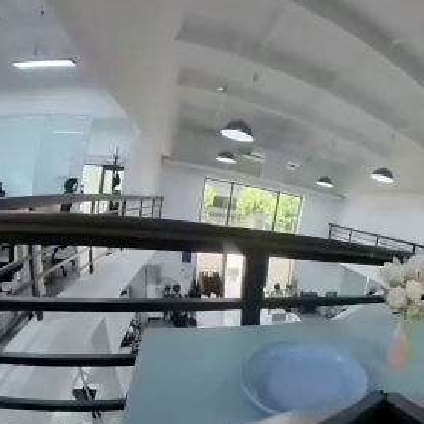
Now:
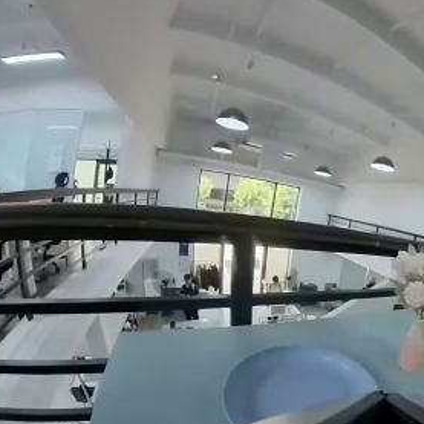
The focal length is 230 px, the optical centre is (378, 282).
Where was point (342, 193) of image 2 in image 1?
[343, 203]
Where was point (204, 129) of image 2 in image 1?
[209, 139]
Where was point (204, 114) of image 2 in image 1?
[209, 124]
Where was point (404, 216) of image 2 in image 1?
[404, 226]
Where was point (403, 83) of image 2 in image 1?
[402, 97]
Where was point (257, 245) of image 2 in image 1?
[260, 254]
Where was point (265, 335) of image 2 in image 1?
[272, 333]
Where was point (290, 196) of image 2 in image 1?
[292, 206]
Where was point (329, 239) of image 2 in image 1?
[327, 250]
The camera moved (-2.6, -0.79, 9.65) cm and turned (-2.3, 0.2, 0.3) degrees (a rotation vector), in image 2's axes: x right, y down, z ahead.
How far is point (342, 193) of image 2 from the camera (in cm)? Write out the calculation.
Match in image 1: (343, 203)
Lens distortion: small
With the camera's turn undone = (343, 203) rotated by (2.3, -0.2, -0.3) degrees = (341, 193)
Parallax in x = 341 − 342 = -1 px, too small to triangulate
Depth ≈ 676.0 cm
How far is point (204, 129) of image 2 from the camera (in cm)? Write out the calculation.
Match in image 1: (209, 139)
Lens distortion: too large to triangulate
Depth ≈ 443.2 cm
